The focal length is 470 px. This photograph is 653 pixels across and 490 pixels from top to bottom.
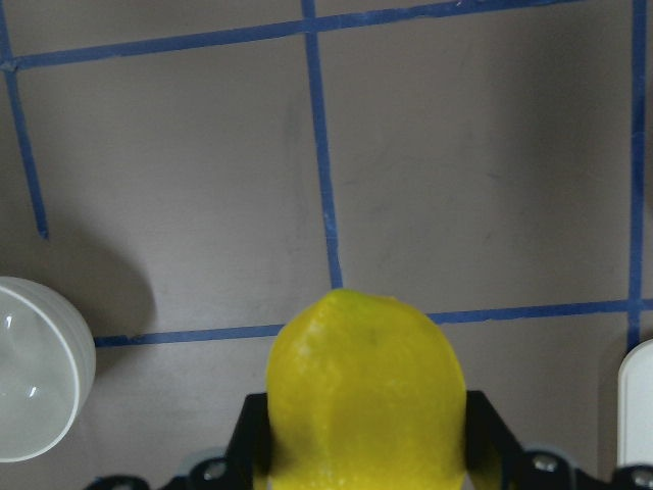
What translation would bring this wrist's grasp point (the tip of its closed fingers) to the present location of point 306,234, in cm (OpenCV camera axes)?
(-3.0, -6.6, 22.5)

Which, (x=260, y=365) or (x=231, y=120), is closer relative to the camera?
(x=231, y=120)

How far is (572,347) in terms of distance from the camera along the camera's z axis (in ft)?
1.285

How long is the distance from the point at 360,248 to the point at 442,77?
0.144 metres

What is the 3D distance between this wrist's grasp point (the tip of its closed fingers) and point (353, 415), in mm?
36

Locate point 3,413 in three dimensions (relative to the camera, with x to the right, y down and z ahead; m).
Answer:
(-0.276, 0.143, 0.399)

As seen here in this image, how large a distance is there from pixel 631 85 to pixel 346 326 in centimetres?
33.2

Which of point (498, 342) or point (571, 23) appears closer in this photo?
point (571, 23)

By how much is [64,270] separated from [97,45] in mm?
186

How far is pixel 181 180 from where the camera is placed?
0.382 metres

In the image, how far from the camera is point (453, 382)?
13.8cm

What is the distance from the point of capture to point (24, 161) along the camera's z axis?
388 millimetres

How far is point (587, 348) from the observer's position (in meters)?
0.391

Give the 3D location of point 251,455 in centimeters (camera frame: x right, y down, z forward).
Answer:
(-1.9, 5.3, 12.0)

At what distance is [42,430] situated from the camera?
0.386m

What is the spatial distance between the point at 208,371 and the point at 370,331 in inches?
12.49

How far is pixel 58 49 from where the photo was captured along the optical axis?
36.6 cm

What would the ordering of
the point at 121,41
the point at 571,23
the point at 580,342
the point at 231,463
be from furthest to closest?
the point at 580,342 > the point at 121,41 > the point at 571,23 > the point at 231,463

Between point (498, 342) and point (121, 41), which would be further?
point (498, 342)

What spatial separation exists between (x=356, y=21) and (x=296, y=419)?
30.5 centimetres

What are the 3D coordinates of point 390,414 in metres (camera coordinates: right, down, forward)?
(0.016, 0.045, 0.127)

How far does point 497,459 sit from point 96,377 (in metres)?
0.404

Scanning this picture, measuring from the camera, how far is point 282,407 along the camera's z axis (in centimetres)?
13.4

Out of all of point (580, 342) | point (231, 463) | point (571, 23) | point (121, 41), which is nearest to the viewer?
point (231, 463)

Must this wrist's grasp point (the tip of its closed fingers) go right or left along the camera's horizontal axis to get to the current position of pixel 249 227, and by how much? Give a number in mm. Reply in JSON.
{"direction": "left", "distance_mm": 76}

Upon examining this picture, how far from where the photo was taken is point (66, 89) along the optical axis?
0.372 meters

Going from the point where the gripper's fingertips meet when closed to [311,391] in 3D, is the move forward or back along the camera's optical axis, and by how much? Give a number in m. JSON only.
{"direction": "back", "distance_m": 0.031}
